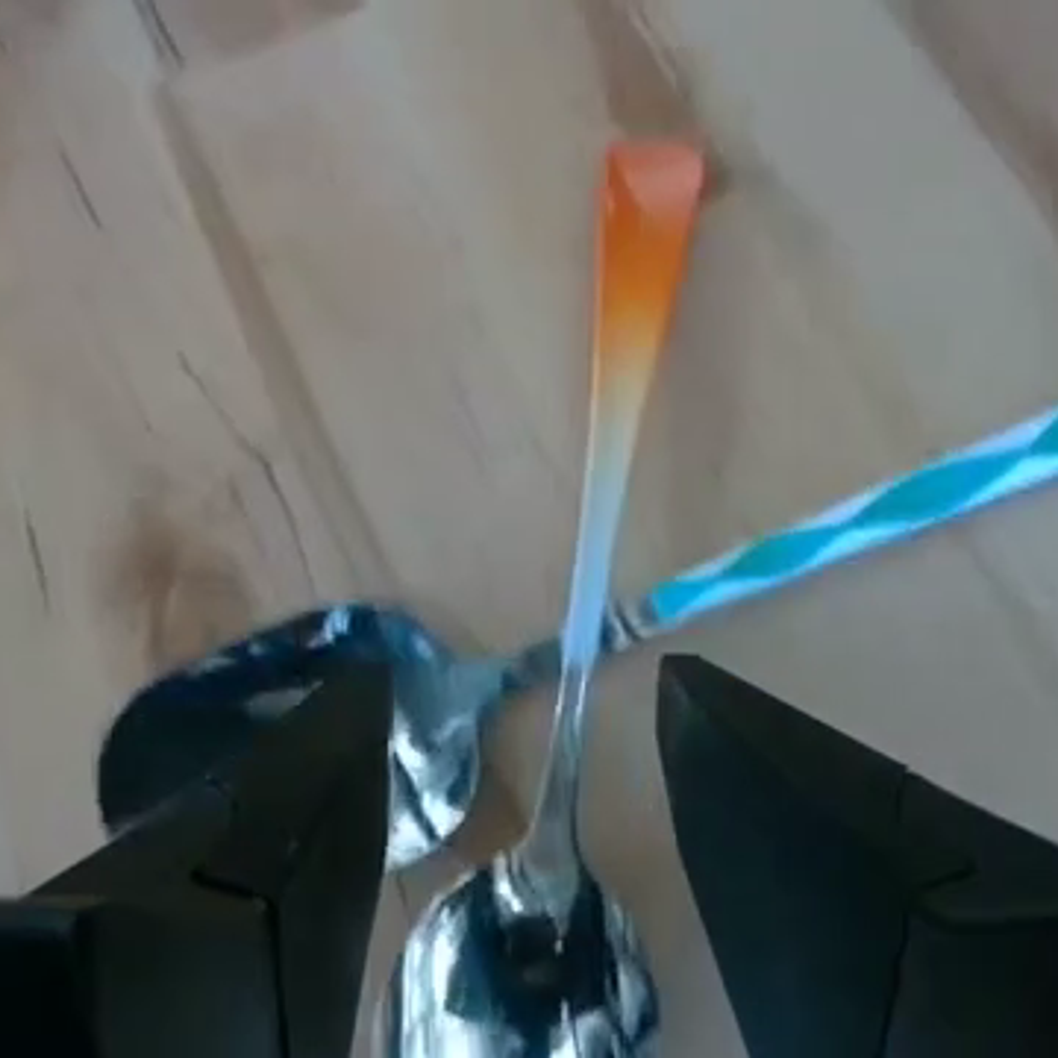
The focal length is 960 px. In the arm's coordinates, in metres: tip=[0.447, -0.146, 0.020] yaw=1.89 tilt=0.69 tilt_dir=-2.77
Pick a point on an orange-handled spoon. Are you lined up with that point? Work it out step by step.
Orange-handled spoon: at (595, 559)
Spot straight below the gripper: (527, 737)
Gap right in the picture ≈ 0.011 m
Gap up in the picture ≈ 0.026 m
Picture right, in the arm's axes = (cos(yaw), sin(yaw)) = (cos(1.89), sin(1.89)) = (-0.314, 0.949)
Picture up, in the arm's axes = (-sin(yaw), cos(yaw)) = (-0.949, -0.314)
Move = gap right × picture right + gap up × picture up = 0.011 × (-0.314, 0.949) + 0.026 × (-0.949, -0.314) = (-0.028, 0.002) m
Target = tip + move = (0.447, -0.146) + (-0.028, 0.002) = (0.419, -0.144) m
Distance to move = √((-0.028)² + 0.002²) = 0.028 m
Lined up (within 0.02 m)? 0.028 ≥ 0.02, so no
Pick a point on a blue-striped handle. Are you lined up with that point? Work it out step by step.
Blue-striped handle: at (971, 483)
Spot straight below the gripper: (527, 737)
Gap right in the picture ≈ 0.066 m
Gap up in the picture ≈ 0.035 m
Picture right, in the arm's axes = (cos(yaw), sin(yaw)) = (cos(1.89), sin(1.89)) = (-0.314, 0.949)
Picture up, in the arm's axes = (-sin(yaw), cos(yaw)) = (-0.949, -0.314)
Move = gap right × picture right + gap up × picture up = 0.066 × (-0.314, 0.949) + 0.035 × (-0.949, -0.314) = (-0.054, 0.052) m
Target = tip + move = (0.447, -0.146) + (-0.054, 0.052) = (0.393, -0.094) m
Distance to move = √((-0.054)² + 0.052²) = 0.075 m
Lined up (within 0.02 m)? 0.075 ≥ 0.02, so no
